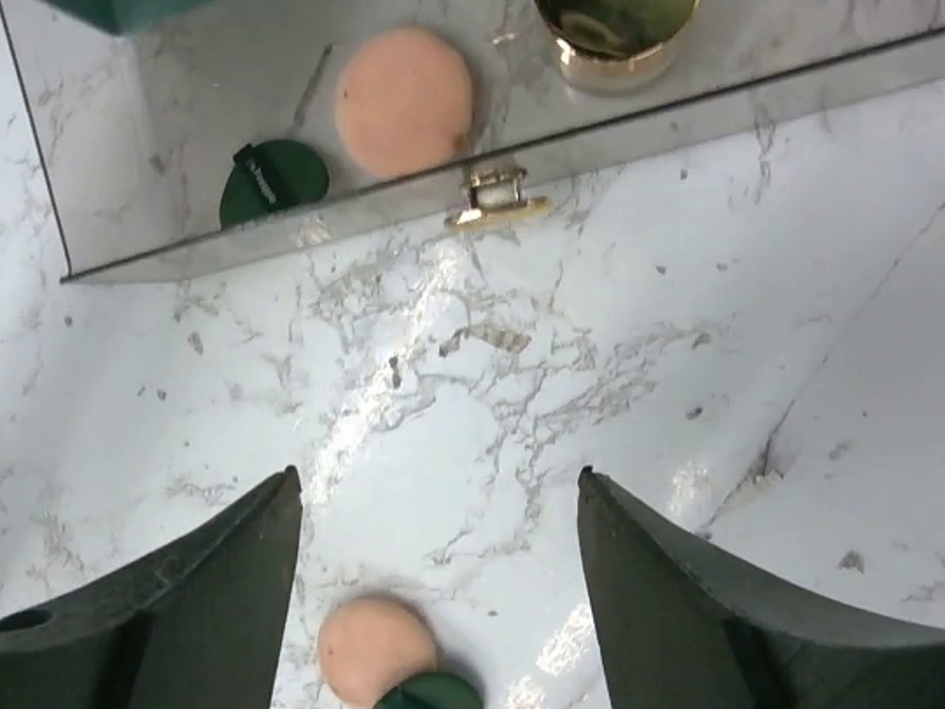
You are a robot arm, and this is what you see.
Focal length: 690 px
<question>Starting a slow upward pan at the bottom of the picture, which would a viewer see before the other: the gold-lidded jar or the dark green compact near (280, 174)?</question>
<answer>the dark green compact</answer>
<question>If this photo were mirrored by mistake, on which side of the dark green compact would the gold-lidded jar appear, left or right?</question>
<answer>left</answer>
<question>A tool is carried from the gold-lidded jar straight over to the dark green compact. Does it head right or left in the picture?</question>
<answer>left</answer>
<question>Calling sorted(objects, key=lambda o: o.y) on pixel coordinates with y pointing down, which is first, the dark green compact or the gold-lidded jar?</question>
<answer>the gold-lidded jar</answer>
